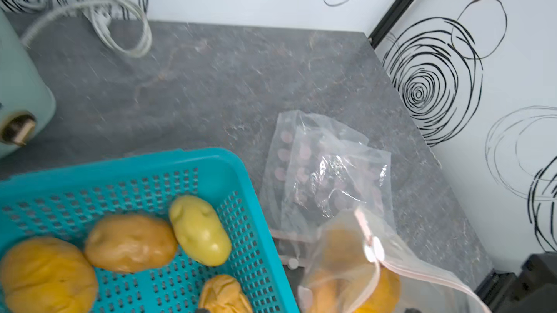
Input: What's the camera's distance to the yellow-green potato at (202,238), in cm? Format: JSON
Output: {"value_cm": 31}
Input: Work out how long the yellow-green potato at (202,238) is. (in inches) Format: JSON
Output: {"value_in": 4}
